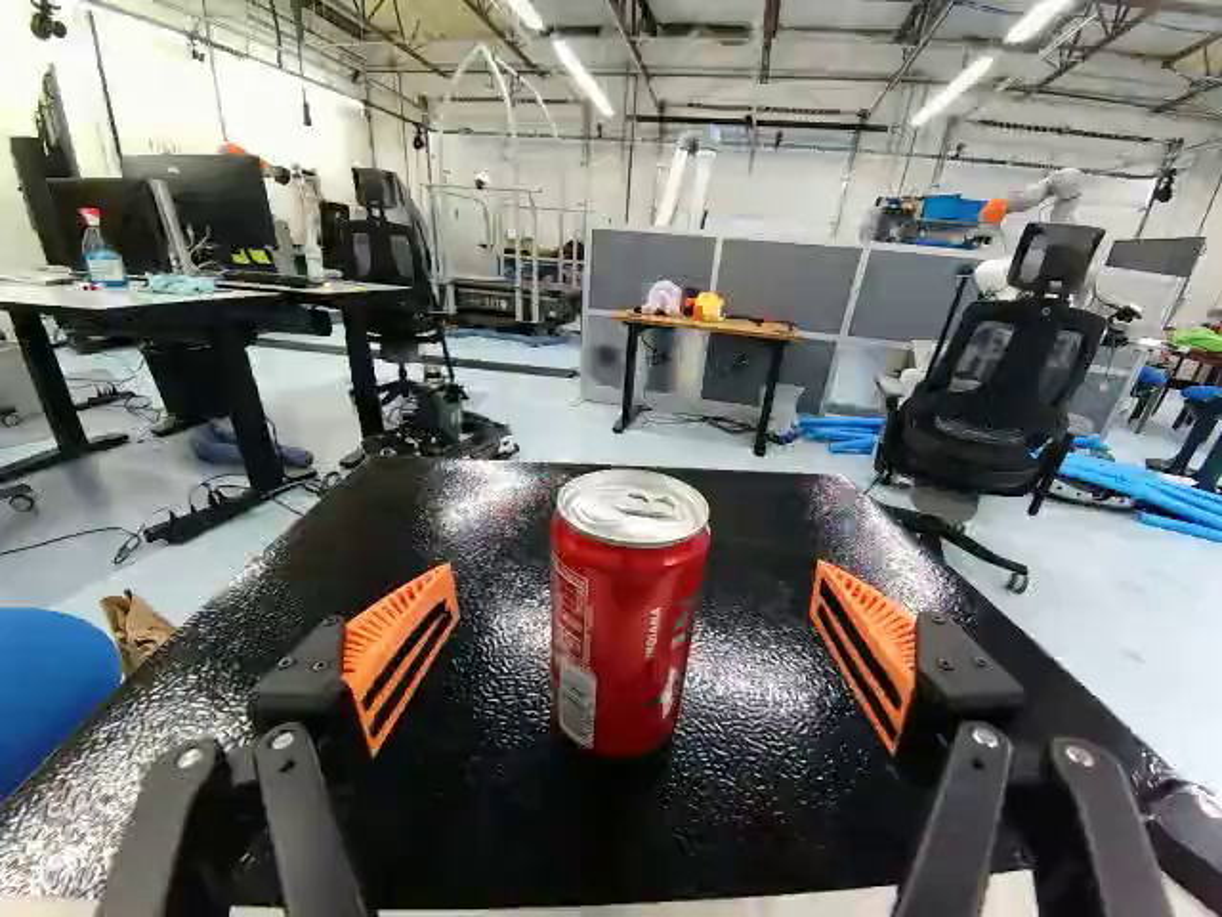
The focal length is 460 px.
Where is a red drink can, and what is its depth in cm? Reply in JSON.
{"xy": [629, 612], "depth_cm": 16.0}
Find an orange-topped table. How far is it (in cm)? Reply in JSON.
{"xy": [705, 321], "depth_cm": 257.7}
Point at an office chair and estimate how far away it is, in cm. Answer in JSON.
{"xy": [993, 392], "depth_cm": 143.3}
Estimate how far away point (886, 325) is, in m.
2.709
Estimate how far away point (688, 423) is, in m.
3.124
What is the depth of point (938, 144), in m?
5.924
